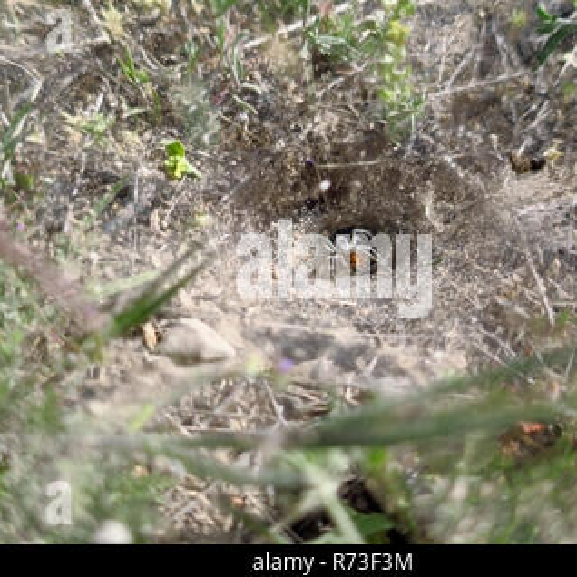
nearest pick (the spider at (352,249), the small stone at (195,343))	The small stone.
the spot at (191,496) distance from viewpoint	48.5 cm.
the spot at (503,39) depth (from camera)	65.3 cm.
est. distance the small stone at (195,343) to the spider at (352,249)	16.0 cm.
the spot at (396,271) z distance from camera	62.3 cm.
